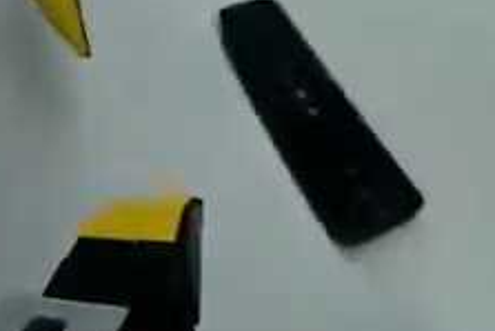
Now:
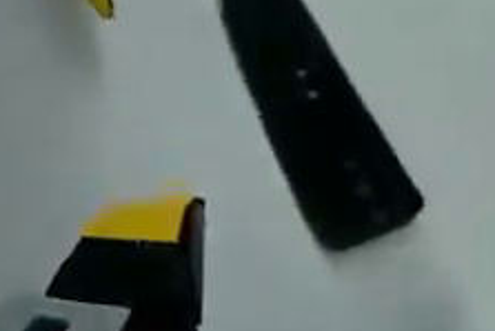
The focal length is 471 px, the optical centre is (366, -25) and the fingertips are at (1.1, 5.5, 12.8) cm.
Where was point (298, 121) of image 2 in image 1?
[300, 134]
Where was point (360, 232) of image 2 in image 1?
[364, 230]
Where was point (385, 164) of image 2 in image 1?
[384, 169]
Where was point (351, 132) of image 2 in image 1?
[352, 142]
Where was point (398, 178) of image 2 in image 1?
[398, 181]
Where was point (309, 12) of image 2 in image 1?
[304, 39]
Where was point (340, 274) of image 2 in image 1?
[342, 273]
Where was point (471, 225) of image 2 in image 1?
[468, 225]
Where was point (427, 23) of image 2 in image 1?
[409, 41]
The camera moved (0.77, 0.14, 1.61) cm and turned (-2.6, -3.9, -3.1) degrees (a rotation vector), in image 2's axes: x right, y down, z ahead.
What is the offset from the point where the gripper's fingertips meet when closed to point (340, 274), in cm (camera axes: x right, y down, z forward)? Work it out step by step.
Match in image 1: (342, 273)
Lens distortion: too large to triangulate
Depth by eye: about 13.8 cm
Right of the camera: about -0.9 cm
Down from the camera: about 10.3 cm
Offset = (right, down, depth) - fingertips = (-0.9, 10.3, 13.8) - (1.1, 5.5, 12.8) = (-2.0, 4.8, 1.0) cm
If I closed now, would that point be between the fingertips? no
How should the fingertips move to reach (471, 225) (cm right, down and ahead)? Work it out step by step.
Match in image 1: (468, 225)
Lens distortion: too large to triangulate
Depth by eye: about 15.9 cm
Right of the camera: about 4.0 cm
Down from the camera: about 9.6 cm
Offset = (right, down, depth) - fingertips = (4.0, 9.6, 15.9) - (1.1, 5.5, 12.8) = (2.9, 4.1, 3.1) cm
If I closed now, would that point be between the fingertips? no
